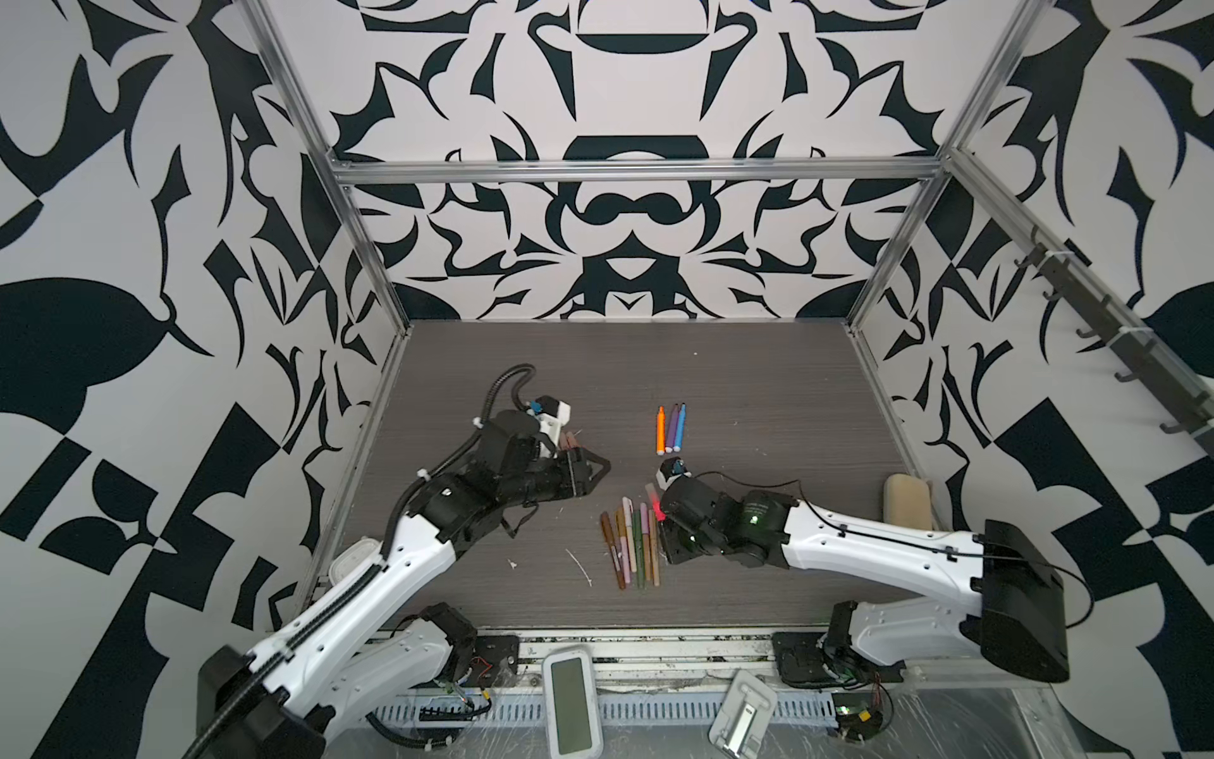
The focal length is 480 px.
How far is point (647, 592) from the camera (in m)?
0.823
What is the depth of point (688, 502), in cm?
60.4
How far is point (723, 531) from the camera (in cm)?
59.4
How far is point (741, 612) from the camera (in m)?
0.799
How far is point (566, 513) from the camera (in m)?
0.910
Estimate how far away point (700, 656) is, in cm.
76.9
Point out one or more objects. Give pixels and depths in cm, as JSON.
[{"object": "blue highlighter pen", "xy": [681, 420], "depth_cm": 102.9}, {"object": "purple highlighter pen", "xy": [671, 429], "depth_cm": 101.6}, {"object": "orange highlighter pen", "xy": [661, 412], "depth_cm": 104.6}, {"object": "small white device", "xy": [741, 721], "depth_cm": 68.5}, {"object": "white tablet device", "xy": [573, 722], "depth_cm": 66.5}]
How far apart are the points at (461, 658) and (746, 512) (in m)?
0.433
